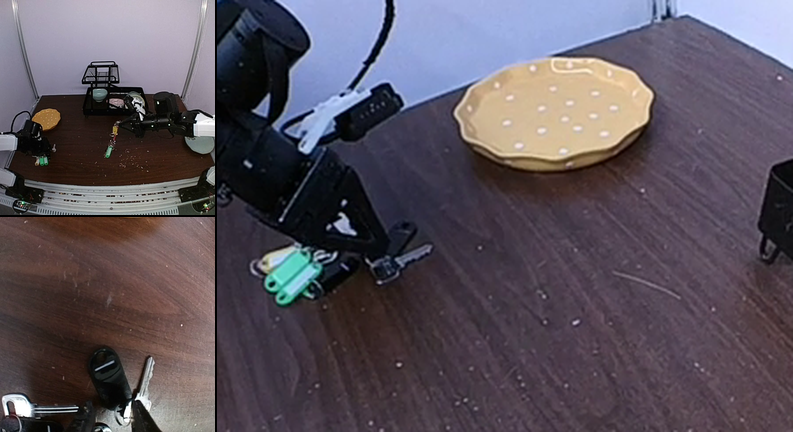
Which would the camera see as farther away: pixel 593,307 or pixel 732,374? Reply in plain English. Checking pixel 593,307 against pixel 732,374, the farther from the camera turns out to be pixel 593,307.
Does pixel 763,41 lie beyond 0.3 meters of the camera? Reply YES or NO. YES
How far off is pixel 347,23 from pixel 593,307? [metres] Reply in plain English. The estimated distance from pixel 347,23 to pixel 593,307 is 0.445 meters.
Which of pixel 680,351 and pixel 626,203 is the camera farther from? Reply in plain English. Of pixel 680,351 and pixel 626,203, the one with the larger depth is pixel 626,203.
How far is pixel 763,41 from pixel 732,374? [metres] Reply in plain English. Going straight from pixel 763,41 to pixel 732,374 covers 0.488 meters.
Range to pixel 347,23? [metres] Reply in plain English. From the viewpoint of this photo, pixel 347,23 is 0.655 meters away.
